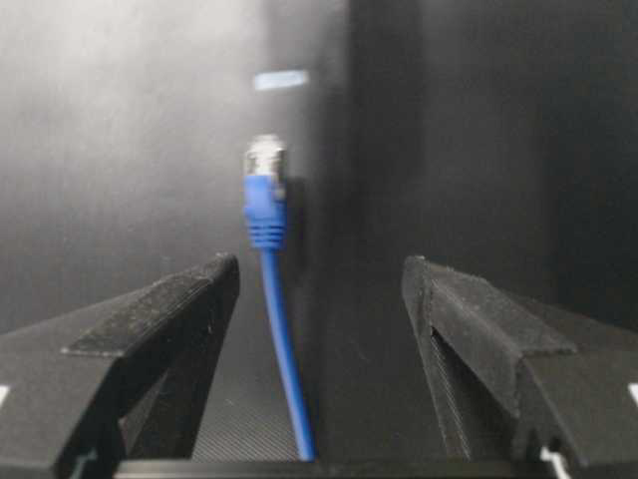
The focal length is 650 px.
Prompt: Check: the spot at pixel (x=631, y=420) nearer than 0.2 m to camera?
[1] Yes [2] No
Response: [1] Yes

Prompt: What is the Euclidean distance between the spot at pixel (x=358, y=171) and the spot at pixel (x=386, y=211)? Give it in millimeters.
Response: 18 mm

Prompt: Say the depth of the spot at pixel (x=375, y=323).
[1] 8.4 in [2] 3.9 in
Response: [1] 8.4 in

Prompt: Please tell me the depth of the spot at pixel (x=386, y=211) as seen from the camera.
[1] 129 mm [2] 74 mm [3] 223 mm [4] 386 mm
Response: [3] 223 mm

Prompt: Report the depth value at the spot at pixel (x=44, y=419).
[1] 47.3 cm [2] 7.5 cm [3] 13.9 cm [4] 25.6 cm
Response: [2] 7.5 cm

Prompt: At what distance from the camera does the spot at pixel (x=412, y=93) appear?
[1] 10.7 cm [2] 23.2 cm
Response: [2] 23.2 cm

